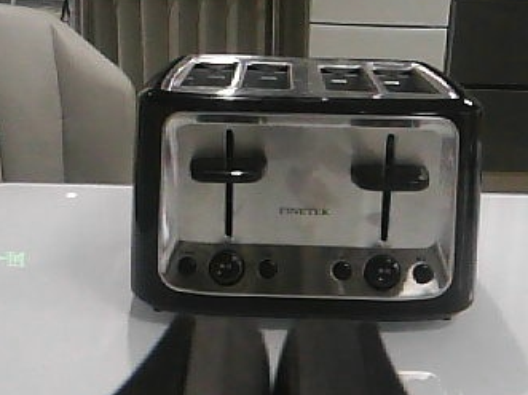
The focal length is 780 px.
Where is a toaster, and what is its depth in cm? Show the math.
Pixel: (308, 187)
Opposite edges: (134, 181), (477, 193)
Span in the image = √((477 − 134)² + (193 − 181)²) = 343 px
Physical span ≈ 25.0 cm
Distance = focal length × physical span / span in the image = 780 × 25.0 / 343 = 56.9 cm
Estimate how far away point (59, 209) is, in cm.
85.5
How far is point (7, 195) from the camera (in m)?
0.900
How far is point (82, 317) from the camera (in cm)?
60.3
